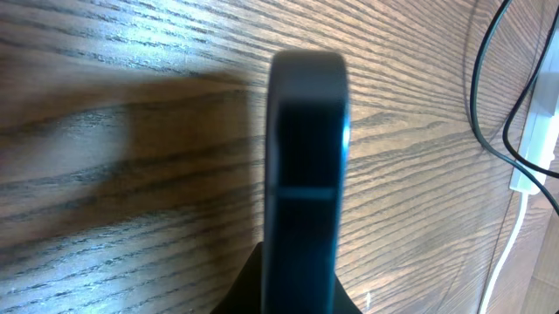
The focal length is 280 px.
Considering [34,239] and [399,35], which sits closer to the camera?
[34,239]

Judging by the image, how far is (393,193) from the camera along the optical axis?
19.8 cm

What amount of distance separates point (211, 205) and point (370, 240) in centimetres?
12.5

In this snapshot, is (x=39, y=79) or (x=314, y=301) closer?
(x=314, y=301)

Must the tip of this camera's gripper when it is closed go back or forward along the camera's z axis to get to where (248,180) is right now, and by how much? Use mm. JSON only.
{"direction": "forward", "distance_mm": 26}

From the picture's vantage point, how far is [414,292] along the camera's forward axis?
26.0cm

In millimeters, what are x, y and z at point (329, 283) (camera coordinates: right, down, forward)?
(9, 24, 54)

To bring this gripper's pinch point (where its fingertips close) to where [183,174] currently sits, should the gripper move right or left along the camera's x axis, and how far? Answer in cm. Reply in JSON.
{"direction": "left", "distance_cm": 3.4}

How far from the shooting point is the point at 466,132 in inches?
9.88

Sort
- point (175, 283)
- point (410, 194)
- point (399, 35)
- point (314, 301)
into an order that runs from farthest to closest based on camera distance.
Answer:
point (410, 194)
point (399, 35)
point (175, 283)
point (314, 301)

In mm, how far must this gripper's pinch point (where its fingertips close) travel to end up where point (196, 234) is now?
36

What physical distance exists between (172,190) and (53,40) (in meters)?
0.056

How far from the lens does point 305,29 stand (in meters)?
0.122

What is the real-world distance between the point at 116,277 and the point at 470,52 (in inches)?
10.66

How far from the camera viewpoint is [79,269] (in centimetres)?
9.0

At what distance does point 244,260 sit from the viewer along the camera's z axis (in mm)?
130

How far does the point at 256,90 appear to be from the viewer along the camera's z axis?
11.5 cm

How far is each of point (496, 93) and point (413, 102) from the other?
155mm

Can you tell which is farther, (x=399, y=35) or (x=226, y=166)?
(x=399, y=35)

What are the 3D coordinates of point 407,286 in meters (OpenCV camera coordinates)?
(0.112, 0.114, 0.248)

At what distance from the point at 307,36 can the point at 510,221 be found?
18.85 inches

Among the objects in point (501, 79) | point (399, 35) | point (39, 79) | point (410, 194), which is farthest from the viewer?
point (501, 79)

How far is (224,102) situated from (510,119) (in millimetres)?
337

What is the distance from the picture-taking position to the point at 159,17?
8.7cm

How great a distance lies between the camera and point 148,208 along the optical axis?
0.099 m

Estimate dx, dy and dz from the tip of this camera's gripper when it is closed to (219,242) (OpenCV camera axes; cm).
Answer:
(-2.5, 0.2, 2.5)

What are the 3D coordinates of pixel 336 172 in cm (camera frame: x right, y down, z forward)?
(1.0, 0.3, 4.8)
